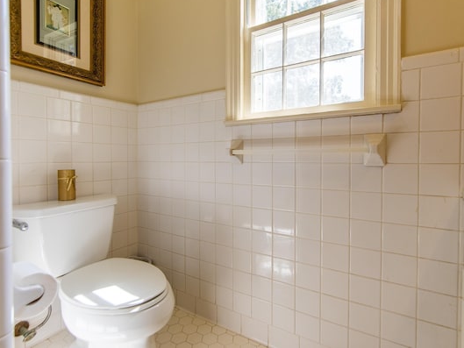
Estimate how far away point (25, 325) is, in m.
0.745
